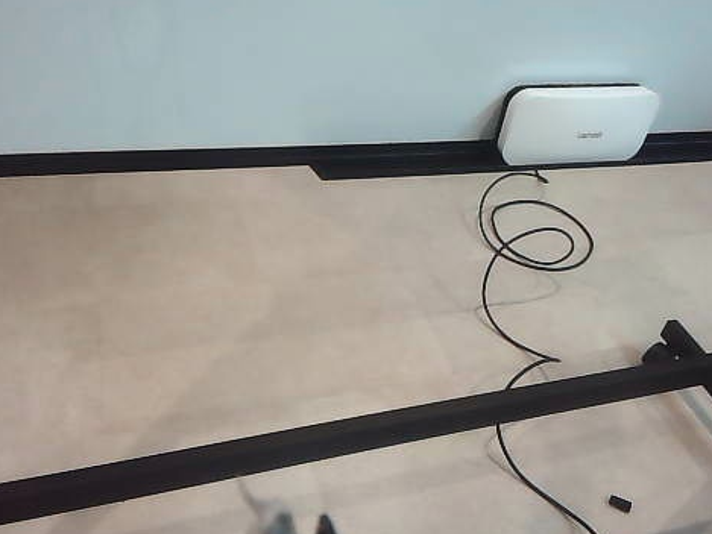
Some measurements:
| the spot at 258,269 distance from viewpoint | 146 cm. |
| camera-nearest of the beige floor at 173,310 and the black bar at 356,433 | The black bar. |
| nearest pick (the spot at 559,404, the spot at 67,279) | The spot at 559,404. |
